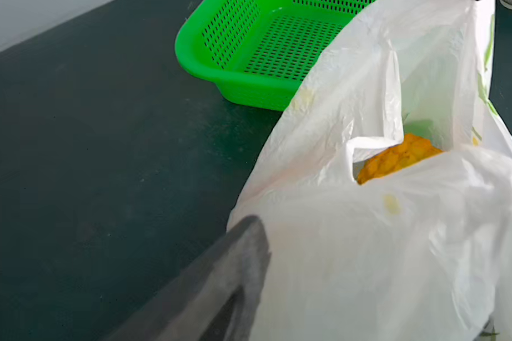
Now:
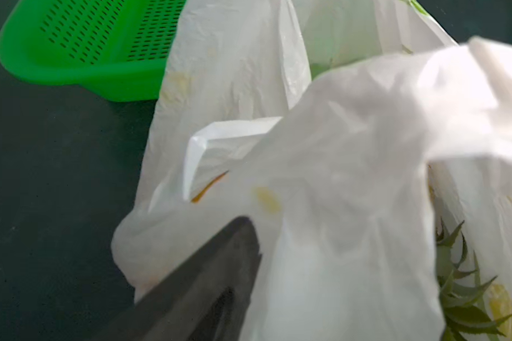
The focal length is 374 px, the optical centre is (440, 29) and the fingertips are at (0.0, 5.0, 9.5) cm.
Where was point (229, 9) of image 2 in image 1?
[354, 52]
